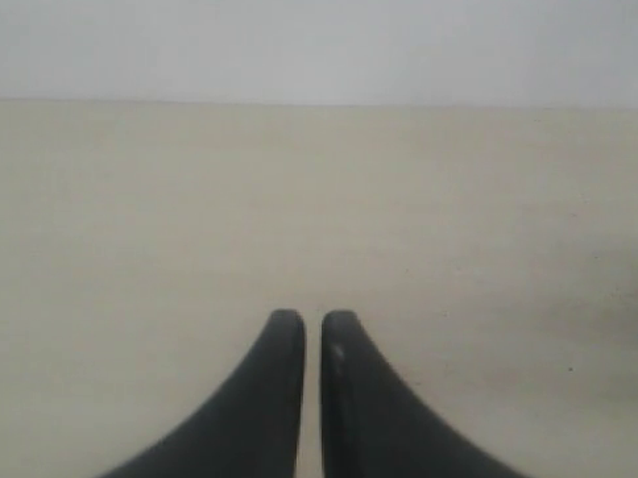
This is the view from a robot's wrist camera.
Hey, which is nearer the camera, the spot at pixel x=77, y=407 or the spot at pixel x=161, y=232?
the spot at pixel x=77, y=407
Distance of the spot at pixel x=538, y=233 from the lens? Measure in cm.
approximately 47.7 centimeters
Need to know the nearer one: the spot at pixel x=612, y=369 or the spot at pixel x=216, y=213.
the spot at pixel x=612, y=369
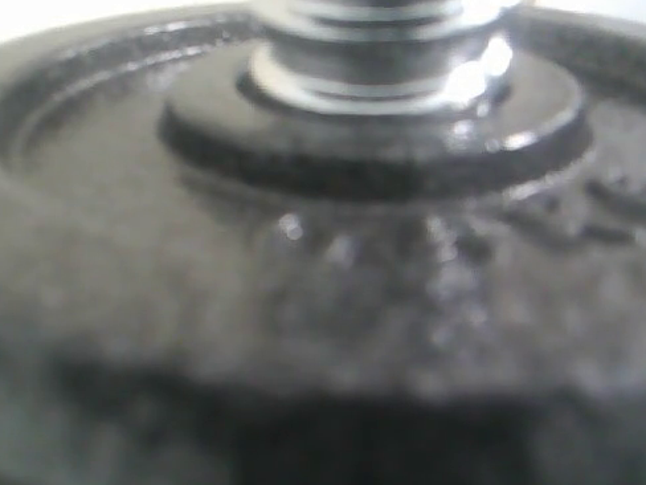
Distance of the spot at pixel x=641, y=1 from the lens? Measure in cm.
approximately 19.4 centimeters
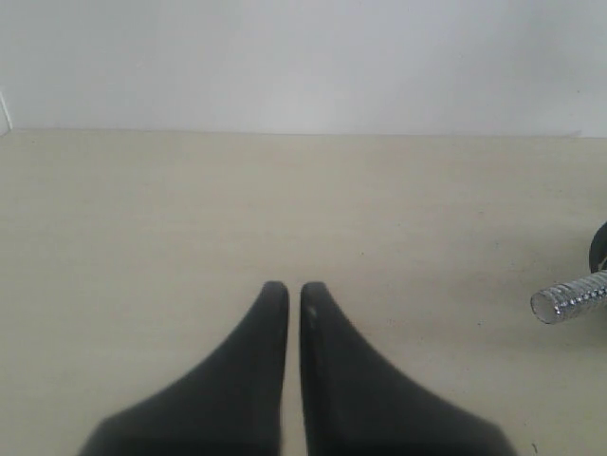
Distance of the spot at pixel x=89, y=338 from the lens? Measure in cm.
approximately 35.5 centimeters
